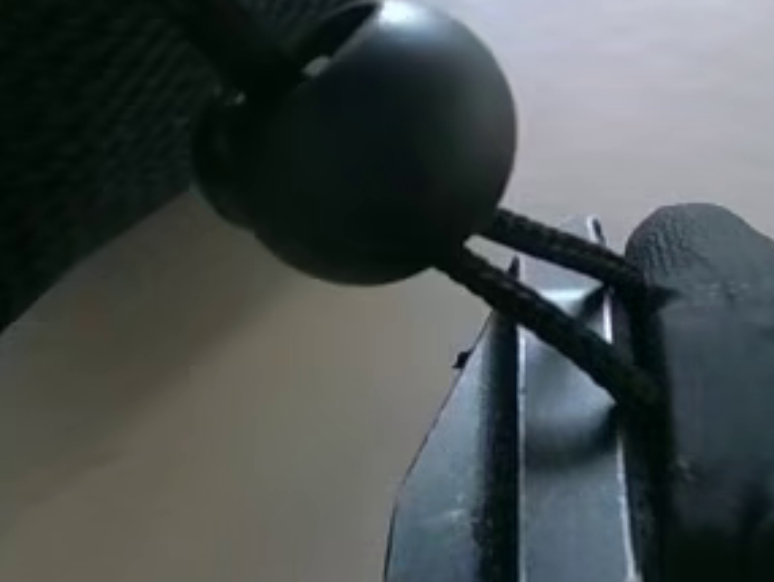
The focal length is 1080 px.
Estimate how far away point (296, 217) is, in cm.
7.0
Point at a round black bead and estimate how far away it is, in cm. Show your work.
Pixel: (377, 163)
Opposite edges: (259, 235), (491, 57)
Size in the image = sqrt((491 - 259)**2 + (235 - 57)**2) = 292 px
True size ~ 2.0 cm
Depth = focal length * true size / size in the image = 1080 * 2.0 / 292 = 7.4 cm
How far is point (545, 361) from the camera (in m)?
0.072
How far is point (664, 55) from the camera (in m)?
0.208
